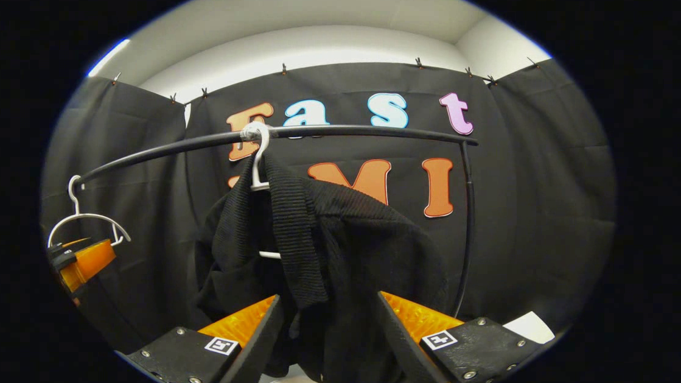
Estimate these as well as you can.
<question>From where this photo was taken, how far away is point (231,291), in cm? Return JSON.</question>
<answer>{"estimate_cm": 21.5}</answer>
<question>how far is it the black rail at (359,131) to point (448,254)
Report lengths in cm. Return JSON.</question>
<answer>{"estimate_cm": 95.9}</answer>
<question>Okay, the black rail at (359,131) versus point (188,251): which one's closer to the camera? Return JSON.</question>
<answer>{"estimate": "black rail at (359,131)"}</answer>
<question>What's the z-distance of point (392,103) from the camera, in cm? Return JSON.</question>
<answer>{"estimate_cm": 89.4}</answer>
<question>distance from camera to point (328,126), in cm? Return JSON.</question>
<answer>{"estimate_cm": 26.8}</answer>
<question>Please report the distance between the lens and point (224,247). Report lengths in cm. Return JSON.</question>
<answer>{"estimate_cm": 22.5}</answer>
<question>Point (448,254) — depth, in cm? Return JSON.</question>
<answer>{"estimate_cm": 89.2}</answer>
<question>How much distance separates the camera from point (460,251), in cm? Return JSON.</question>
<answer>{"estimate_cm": 88.6}</answer>
